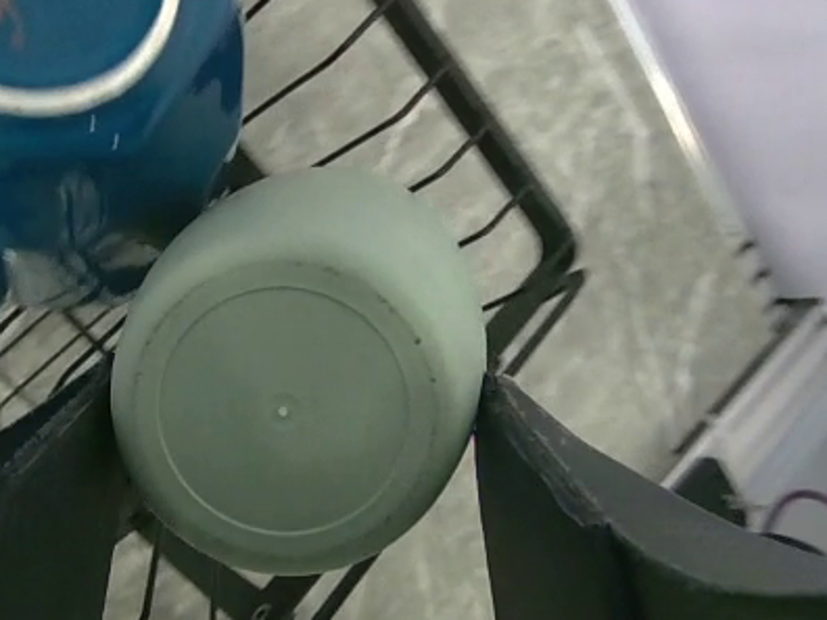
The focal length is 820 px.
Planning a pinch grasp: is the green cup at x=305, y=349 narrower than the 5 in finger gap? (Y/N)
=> Y
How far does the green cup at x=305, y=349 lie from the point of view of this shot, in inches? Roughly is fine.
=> 5 in
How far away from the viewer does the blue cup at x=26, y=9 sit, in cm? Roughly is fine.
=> 12 cm
